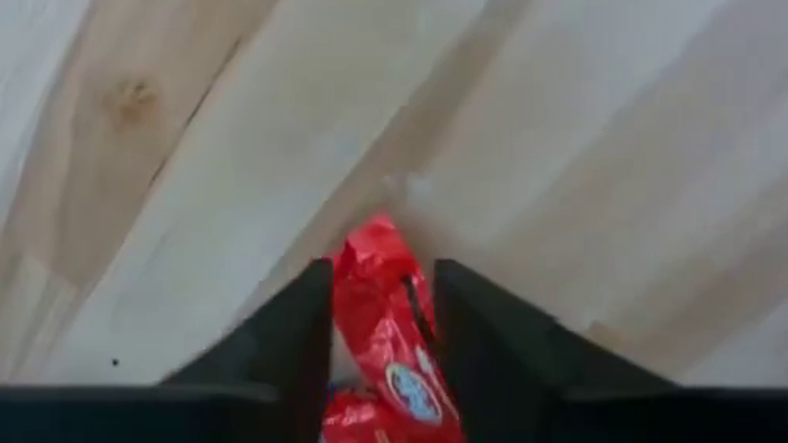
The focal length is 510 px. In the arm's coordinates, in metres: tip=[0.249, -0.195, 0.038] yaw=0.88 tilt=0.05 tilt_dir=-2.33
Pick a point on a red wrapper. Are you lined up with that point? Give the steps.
Red wrapper: pixel (376, 264)
Where the gripper would land: (380, 202)
Gap right in the picture ≈ -0.001 m
Gap up in the picture ≈ -0.010 m
Picture right, in the arm's axes = (cos(yaw), sin(yaw)) = (cos(0.88), sin(0.88)) = (0.637, 0.771)
Picture up, in the arm's axes = (-sin(yaw), cos(yaw)) = (-0.771, 0.637)
Move = gap right * picture right + gap up * picture up = -0.001 * (0.637, 0.771) + (-0.010) * (-0.771, 0.637) = (0.007, -0.007) m
Target = tip + move = (0.249, -0.195) + (0.007, -0.007) = (0.256, -0.202) m
Distance to move = sqrt(0.007^2 + (-0.007)^2) = 0.010 m
Lined up (within 0.02 m)? 0.010 < 0.02, so yes
